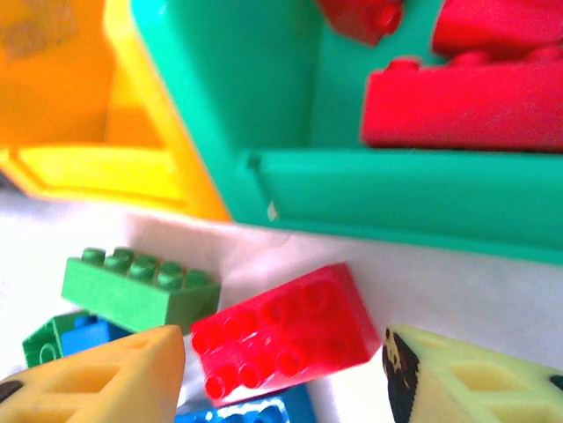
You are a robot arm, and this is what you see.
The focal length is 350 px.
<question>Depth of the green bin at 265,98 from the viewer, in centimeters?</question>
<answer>9.8</answer>
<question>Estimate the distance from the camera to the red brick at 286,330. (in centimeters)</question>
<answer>11.5</answer>
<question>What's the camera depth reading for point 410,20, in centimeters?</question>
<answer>11.8</answer>
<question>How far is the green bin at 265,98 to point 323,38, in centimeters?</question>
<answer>4.9</answer>
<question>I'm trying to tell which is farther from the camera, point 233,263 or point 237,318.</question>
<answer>point 233,263</answer>
